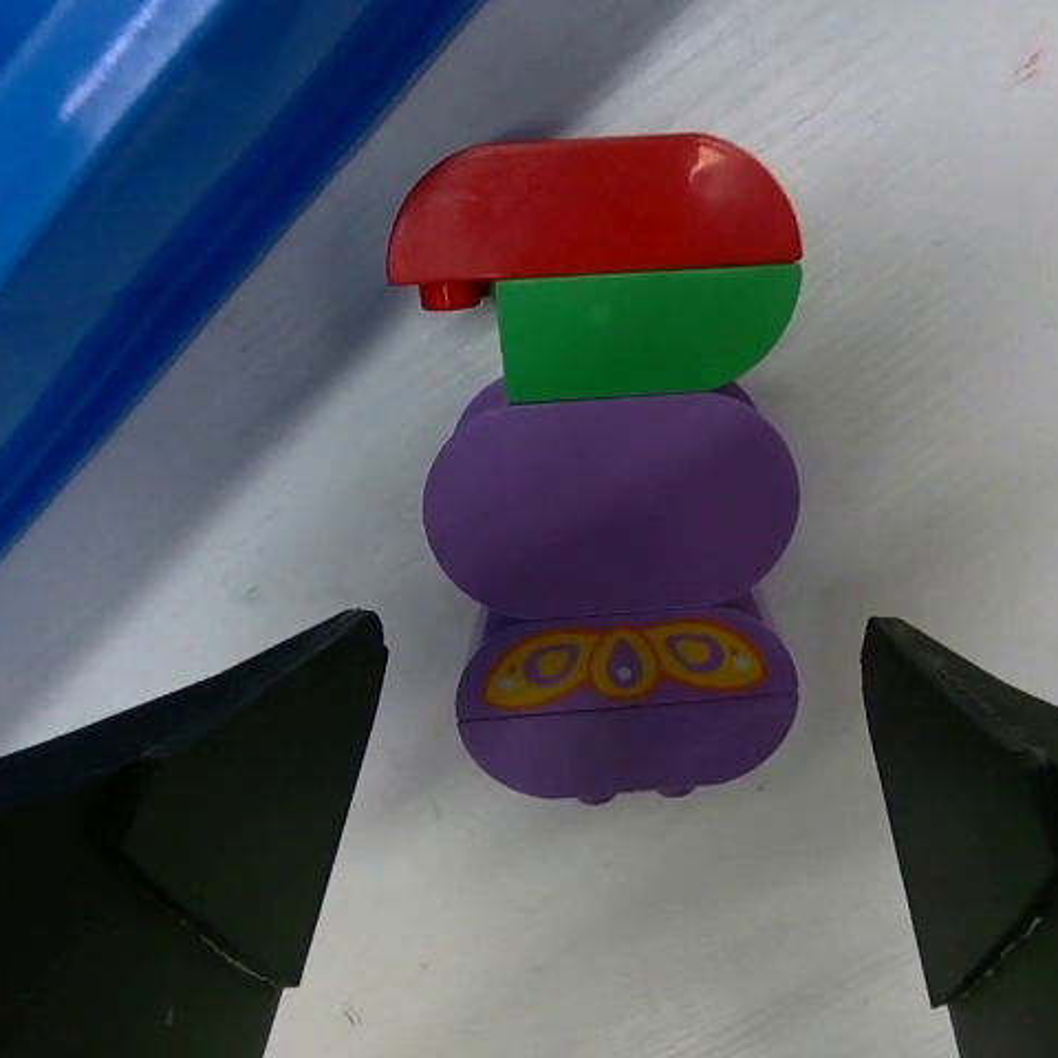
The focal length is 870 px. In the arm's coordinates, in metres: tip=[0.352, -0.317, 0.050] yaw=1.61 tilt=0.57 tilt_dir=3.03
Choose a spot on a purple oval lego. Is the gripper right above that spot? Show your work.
Purple oval lego: at (638, 501)
Where the gripper would land: (616, 626)
Offset right in the picture: about 0.004 m
Offset up in the picture: about 0.023 m
Picture right, in the arm's axes = (cos(yaw), sin(yaw)) = (cos(1.61), sin(1.61)) = (-0.039, 0.999)
Picture up, in the arm's axes = (-sin(yaw), cos(yaw)) = (-0.999, -0.039)
Move = offset right * picture right + offset up * picture up = 0.004 * (-0.039, 0.999) + 0.023 * (-0.999, -0.039) = (-0.023, 0.003) m
Goal = tip + move = (0.352, -0.317) + (-0.023, 0.003) = (0.329, -0.314) m
Length of the move = sqrt((-0.023)^2 + 0.003^2) = 0.023 m
Lined up (within 0.02 m)? 0.023 >= 0.02, so no
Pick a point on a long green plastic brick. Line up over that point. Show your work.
Long green plastic brick: at (624, 331)
Where the gripper would land: (616, 626)
Offset right in the picture: about 0.002 m
Offset up in the picture: about 0.051 m
Picture right, in the arm's axes = (cos(yaw), sin(yaw)) = (cos(1.61), sin(1.61)) = (-0.039, 0.999)
Picture up, in the arm's axes = (-sin(yaw), cos(yaw)) = (-0.999, -0.039)
Move = offset right * picture right + offset up * picture up = 0.002 * (-0.039, 0.999) + 0.051 * (-0.999, -0.039) = (-0.051, 0.000) m
Goal = tip + move = (0.352, -0.317) + (-0.051, 0.000) = (0.301, -0.317) m
Length of the move = sqrt((-0.051)^2 + 0.000^2) = 0.051 m
Lined up to begin with (within 0.02 m)? 0.051 >= 0.02, so no
